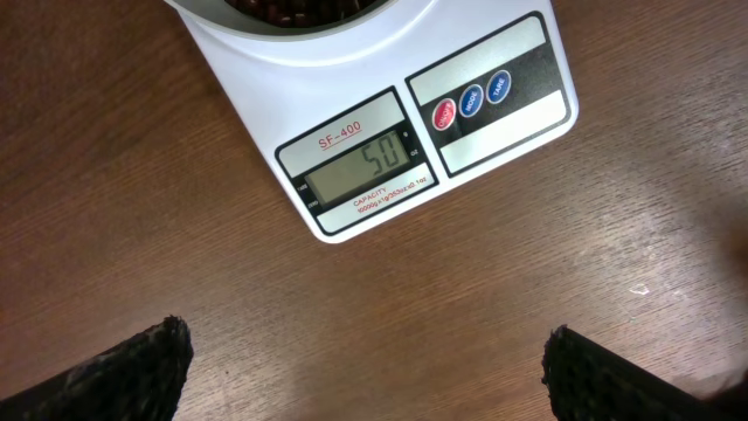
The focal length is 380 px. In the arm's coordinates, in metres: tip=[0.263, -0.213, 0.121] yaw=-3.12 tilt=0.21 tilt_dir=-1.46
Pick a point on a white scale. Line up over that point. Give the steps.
White scale: pixel (390, 103)
Spot straight below the gripper: (377, 221)
Offset right in the image ≈ 0.006 m
Offset up in the image ≈ 0.062 m
Image right, in the arm's axes = (cos(yaw), sin(yaw)) = (cos(-3.12), sin(-3.12)) = (-1.000, -0.022)
Image up, in the arm's axes = (-sin(yaw), cos(yaw)) = (0.022, -1.000)
Move = offset right × image right + offset up × image up = 0.006 × (-1.000, -0.022) + 0.062 × (0.022, -1.000) = (-0.005, -0.062) m
Target = tip + move = (0.263, -0.213) + (-0.005, -0.062) = (0.258, -0.275) m
Distance to move = √((-0.005)² + (-0.062)²) = 0.062 m
Lined up before moving (within 0.02 m)? 0.062 ≥ 0.02, so no
